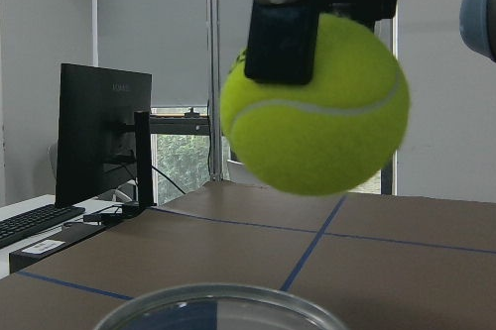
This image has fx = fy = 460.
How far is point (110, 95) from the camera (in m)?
1.180
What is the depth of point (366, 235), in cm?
88.4
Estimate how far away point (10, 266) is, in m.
0.899
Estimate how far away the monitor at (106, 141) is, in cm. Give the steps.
True size ~ 31.2 cm
Endpoints: (104, 191), (109, 68)
Size in the image = sqrt((109 - 104)**2 + (191 - 68)**2) = 123 px
Depth = focal length * true size / size in the image = 460 * 31.2 / 123 = 116.7 cm
